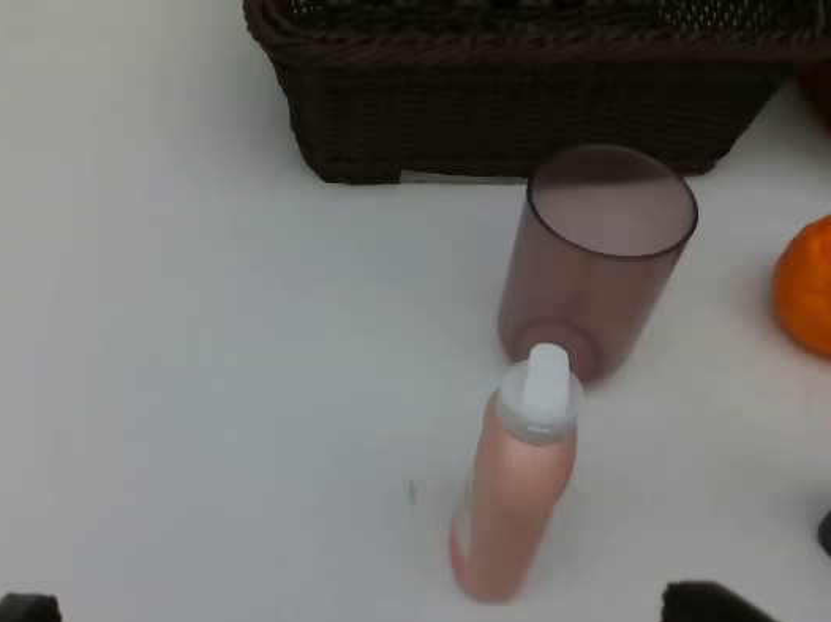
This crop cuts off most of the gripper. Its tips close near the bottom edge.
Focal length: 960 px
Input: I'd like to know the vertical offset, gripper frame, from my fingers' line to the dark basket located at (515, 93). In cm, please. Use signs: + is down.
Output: -2.1
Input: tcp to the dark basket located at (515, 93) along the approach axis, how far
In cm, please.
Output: 39.3
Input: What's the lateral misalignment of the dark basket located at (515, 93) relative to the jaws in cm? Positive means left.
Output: -8.9
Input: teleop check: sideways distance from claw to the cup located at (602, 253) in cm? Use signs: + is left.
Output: -10.4
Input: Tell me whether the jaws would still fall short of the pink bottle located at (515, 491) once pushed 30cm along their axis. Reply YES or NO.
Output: NO
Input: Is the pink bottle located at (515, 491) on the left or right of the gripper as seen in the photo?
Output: right
